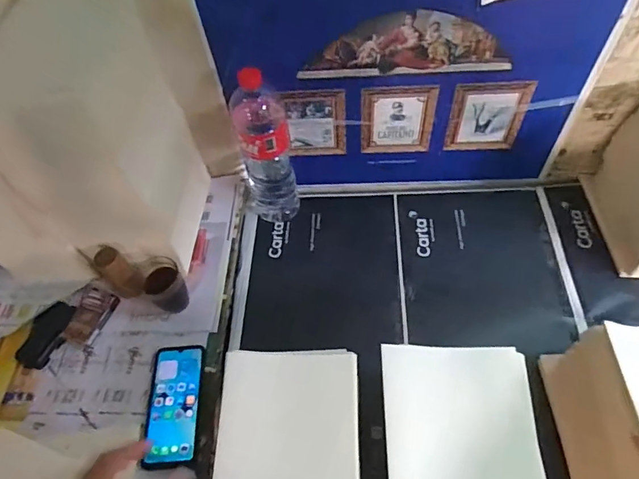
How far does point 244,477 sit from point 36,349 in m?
0.47

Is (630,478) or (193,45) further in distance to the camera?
(193,45)

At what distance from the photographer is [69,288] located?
81.8cm

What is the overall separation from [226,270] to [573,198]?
2.237ft

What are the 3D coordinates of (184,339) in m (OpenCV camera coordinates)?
(-0.221, 0.164, 0.739)

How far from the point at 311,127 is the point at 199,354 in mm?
442

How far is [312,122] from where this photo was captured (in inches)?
32.37

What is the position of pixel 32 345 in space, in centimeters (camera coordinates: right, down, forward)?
(-48.4, 17.9, 76.0)

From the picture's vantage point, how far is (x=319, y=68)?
0.72 metres

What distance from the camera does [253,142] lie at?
73.7 centimetres

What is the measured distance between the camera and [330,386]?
0.56 metres

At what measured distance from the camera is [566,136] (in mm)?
828

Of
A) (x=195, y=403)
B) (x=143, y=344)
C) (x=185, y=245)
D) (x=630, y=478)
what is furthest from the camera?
(x=185, y=245)

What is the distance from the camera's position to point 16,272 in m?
0.84

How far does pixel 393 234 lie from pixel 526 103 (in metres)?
0.32

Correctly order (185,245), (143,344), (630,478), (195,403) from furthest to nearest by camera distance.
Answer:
(185,245), (143,344), (195,403), (630,478)

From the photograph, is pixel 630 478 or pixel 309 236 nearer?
pixel 630 478

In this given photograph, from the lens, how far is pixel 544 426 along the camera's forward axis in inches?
26.09

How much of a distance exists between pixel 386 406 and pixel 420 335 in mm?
243

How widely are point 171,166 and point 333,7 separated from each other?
1.211ft

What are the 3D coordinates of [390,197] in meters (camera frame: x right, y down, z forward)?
(0.147, -0.086, 0.932)

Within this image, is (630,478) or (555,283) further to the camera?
(555,283)

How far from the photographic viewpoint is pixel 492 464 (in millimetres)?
513
